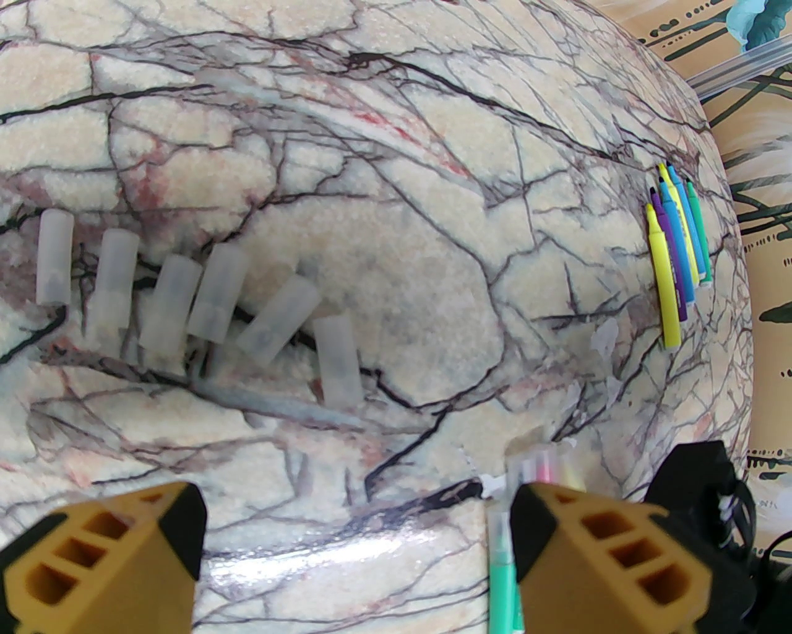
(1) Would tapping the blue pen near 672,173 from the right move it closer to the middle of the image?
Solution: Yes
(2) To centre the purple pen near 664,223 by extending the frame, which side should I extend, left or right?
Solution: Right
